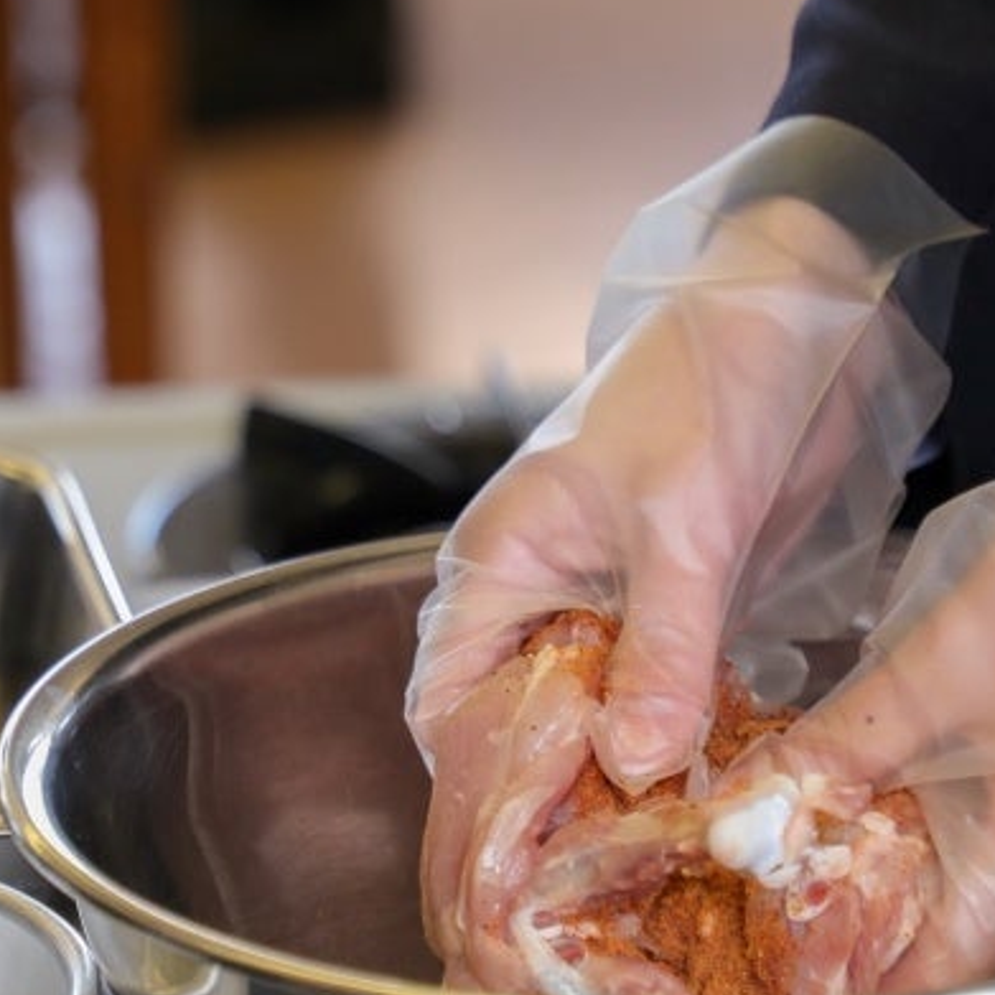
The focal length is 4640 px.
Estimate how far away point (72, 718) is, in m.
1.043
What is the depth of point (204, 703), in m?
1.103
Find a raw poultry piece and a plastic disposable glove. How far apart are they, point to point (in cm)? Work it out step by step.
Raw poultry piece: at (662, 856), depth ≈ 98.3 cm
Plastic disposable glove: at (680, 497), depth ≈ 105.0 cm
Offset across the image ≈ 8.0 cm
Depth offset = 105.0 − 98.3 = 6.7 cm
Total distance = √(offset across the image² + depth offset²) = √(8.0² + 6.7²) = 10.4 cm
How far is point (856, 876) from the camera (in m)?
0.973
